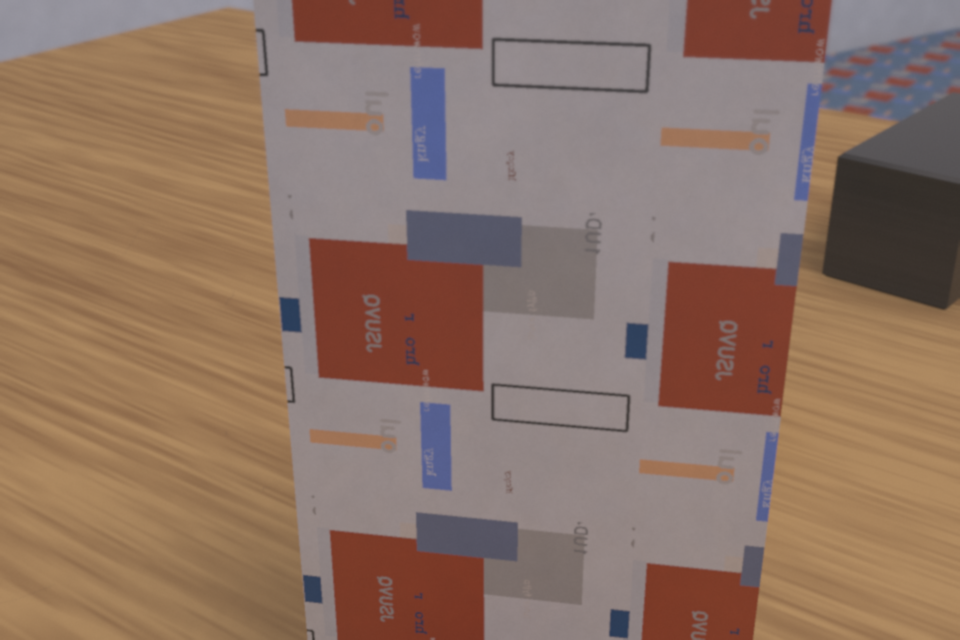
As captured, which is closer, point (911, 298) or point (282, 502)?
point (282, 502)

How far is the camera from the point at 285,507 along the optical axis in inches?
13.50

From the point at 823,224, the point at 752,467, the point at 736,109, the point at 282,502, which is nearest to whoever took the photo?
the point at 736,109

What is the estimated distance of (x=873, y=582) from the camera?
312 millimetres

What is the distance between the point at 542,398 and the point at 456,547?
0.036m

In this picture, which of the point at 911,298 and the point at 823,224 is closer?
the point at 911,298

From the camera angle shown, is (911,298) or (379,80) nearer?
(379,80)

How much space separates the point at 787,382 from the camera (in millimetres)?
406

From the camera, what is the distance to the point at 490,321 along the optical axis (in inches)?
7.91

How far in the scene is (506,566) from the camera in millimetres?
223

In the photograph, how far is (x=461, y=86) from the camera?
0.184 m

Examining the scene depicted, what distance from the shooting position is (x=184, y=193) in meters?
0.570

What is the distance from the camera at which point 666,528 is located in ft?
0.698

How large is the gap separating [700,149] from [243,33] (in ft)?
2.393

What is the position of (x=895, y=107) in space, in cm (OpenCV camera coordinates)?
(111.8, -57.2, 326.3)

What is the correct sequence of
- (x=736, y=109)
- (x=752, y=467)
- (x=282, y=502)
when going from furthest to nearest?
1. (x=282, y=502)
2. (x=752, y=467)
3. (x=736, y=109)

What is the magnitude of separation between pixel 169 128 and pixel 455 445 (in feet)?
1.621

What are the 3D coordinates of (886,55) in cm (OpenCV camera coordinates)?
(126.2, -82.1, 376.5)

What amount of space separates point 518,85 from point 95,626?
189 mm

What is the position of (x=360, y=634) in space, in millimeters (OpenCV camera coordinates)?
(-23, 61, 236)

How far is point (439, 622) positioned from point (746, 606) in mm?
58

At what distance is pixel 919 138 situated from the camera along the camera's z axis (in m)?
0.475
